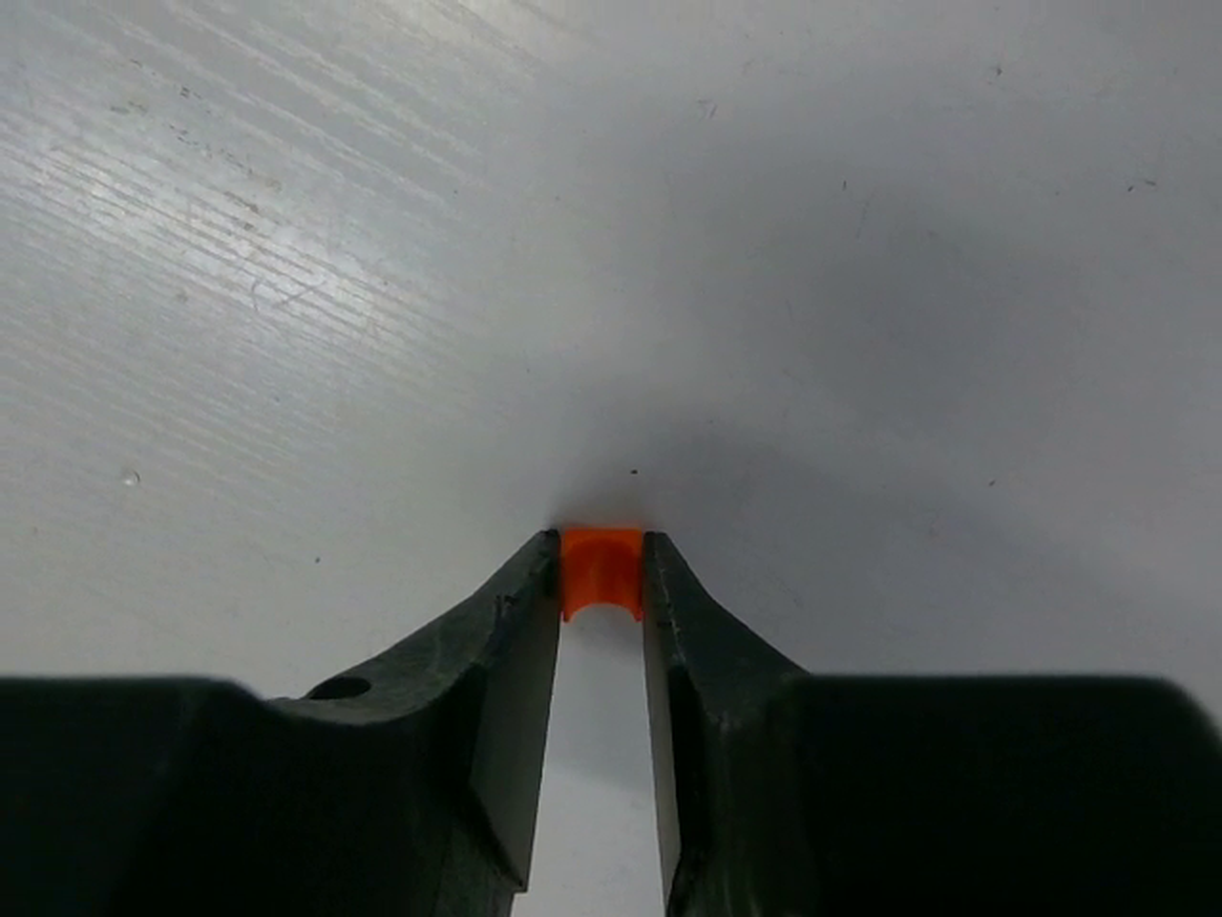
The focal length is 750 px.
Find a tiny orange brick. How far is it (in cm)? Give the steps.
Location: (602, 566)
Endpoints: (602, 528), (602, 604)
Span in pixels = 604 - 528 = 76 px
Real span ≈ 1.6 cm
Depth = focal length * real span / span in pixels = 750 * 1.6 / 76 = 15.8 cm
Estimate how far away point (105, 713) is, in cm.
3.3
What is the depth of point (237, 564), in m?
0.151
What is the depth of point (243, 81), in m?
0.114
